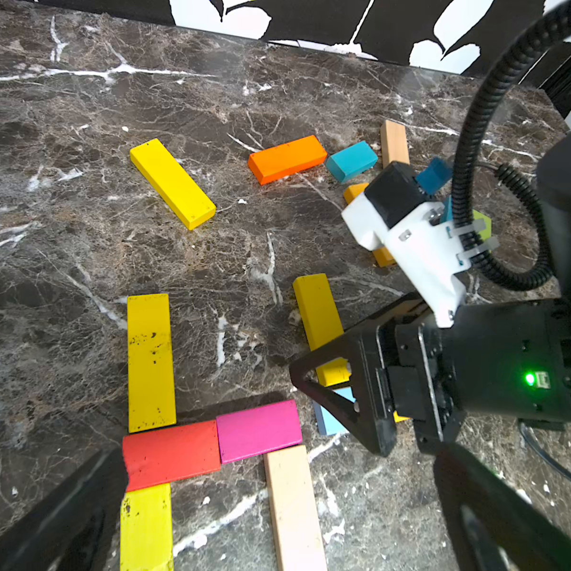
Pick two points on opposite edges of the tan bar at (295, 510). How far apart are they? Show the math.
Actual span ≈ 3.1 cm
Edge pixels: (271, 514), (316, 507)
Span in the image = √((316 − 271)² + (514 − 507)²) = 46 px
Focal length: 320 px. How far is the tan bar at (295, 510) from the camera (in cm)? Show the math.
Distance from the camera = focal length × actual span ÷ span in the image = 320 × 3.1 ÷ 46 = 21.6 cm
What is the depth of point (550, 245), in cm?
12.2
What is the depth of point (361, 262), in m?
0.333
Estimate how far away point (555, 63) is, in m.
0.624
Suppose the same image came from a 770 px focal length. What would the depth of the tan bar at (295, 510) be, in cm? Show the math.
Distance from the camera = focal length × actual span ÷ span in the image = 770 × 3.1 ÷ 46 = 51.9 cm
